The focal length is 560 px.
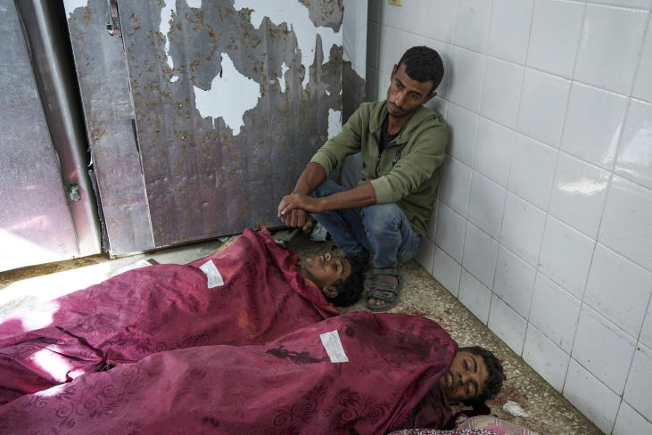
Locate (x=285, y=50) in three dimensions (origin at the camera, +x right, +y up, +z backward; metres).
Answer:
(-0.18, 0.74, -2.50)

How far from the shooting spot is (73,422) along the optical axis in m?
1.48

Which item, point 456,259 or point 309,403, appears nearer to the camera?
point 309,403

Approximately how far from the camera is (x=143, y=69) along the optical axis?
233cm

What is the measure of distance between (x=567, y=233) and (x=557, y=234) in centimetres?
5

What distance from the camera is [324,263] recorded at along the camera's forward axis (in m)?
2.28

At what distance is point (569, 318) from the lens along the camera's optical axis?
1844mm

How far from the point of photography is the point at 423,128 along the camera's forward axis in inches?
88.9

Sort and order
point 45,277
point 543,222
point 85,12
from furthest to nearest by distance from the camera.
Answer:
point 45,277 → point 85,12 → point 543,222

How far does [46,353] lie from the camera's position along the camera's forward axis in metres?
1.77

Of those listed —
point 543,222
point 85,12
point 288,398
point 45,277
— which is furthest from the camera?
point 45,277

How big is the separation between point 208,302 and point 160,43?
108cm

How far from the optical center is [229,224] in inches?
109

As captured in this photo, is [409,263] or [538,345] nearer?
[538,345]

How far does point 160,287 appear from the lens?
204 centimetres

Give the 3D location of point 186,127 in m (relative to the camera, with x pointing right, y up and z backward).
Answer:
(-0.61, 0.39, -2.48)

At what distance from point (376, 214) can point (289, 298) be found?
1.69ft

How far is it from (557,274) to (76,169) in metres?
2.04

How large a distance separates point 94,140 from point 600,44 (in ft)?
6.49

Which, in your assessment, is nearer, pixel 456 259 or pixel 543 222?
pixel 543 222

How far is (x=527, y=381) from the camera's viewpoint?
2008 millimetres

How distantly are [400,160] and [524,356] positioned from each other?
0.90m

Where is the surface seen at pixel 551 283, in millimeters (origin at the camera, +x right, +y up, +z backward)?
(778, -229, -1893)
